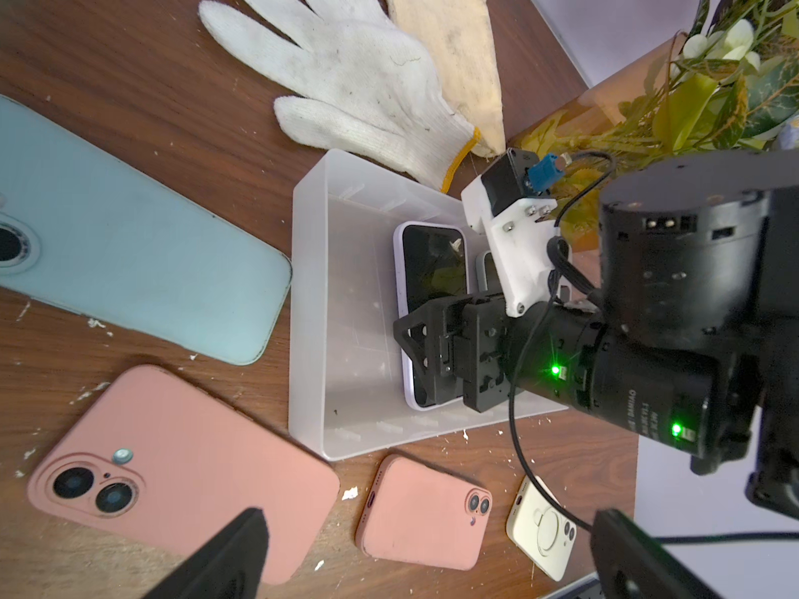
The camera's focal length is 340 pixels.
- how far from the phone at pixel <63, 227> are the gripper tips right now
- 21.0 centimeters
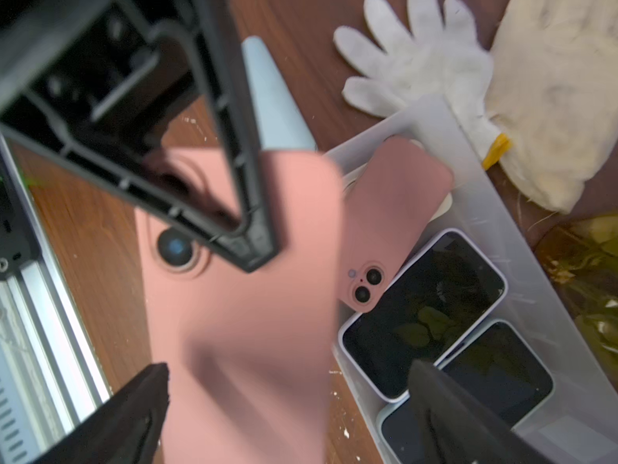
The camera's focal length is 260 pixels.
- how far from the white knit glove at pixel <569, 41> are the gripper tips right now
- 41.8 centimeters
